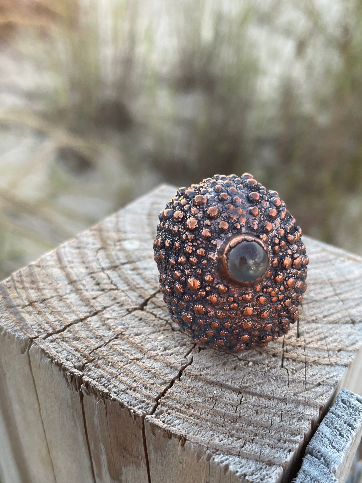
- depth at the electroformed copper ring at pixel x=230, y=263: 4.3 inches
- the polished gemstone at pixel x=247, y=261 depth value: 4.2 inches
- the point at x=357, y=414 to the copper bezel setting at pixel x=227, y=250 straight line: 1.7 inches
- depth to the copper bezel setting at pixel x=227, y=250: 4.3 inches
